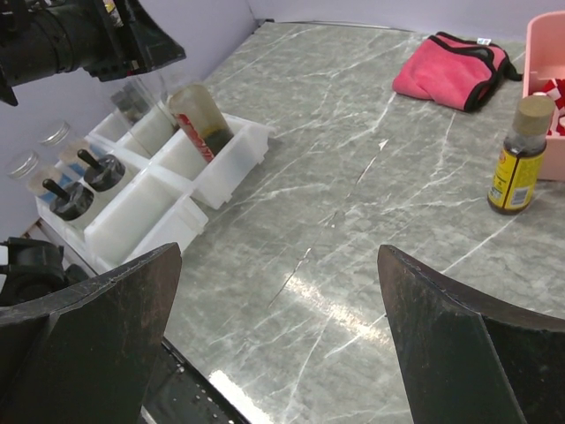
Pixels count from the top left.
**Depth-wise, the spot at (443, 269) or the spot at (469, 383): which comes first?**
the spot at (469, 383)

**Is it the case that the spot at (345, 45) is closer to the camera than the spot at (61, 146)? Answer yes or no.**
no

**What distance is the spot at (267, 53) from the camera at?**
81.4 centimetres

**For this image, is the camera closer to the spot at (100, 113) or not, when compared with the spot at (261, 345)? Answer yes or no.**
no

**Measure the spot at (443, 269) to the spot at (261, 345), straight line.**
23.7 centimetres

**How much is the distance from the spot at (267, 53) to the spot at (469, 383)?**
85.1 centimetres

